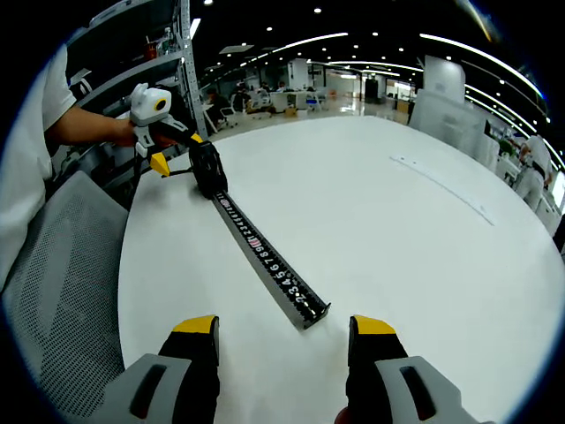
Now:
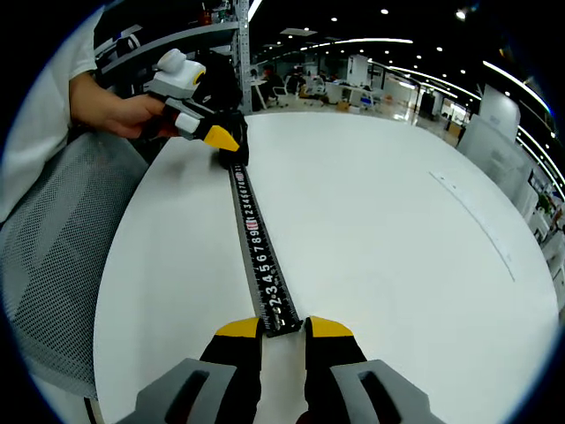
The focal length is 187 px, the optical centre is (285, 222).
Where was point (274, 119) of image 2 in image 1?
[235, 141]
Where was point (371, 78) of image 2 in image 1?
[312, 78]
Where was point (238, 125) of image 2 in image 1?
[212, 155]
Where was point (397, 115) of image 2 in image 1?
[344, 107]
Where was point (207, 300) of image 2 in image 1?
[236, 317]
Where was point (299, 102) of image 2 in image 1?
[248, 118]
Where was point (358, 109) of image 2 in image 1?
[306, 112]
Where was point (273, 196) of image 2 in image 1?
[261, 212]
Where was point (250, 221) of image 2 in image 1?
[251, 240]
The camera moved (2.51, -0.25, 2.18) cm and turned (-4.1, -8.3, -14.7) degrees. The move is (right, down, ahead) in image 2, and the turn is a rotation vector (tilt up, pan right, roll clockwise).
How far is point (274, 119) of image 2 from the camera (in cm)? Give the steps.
Same point in image 1: (235, 141)
Lens distortion: too large to triangulate
Estimated depth: about 47.8 cm
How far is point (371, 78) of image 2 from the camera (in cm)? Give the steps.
Same point in image 1: (312, 78)
Lens distortion: too large to triangulate
Estimated depth: about 370.1 cm
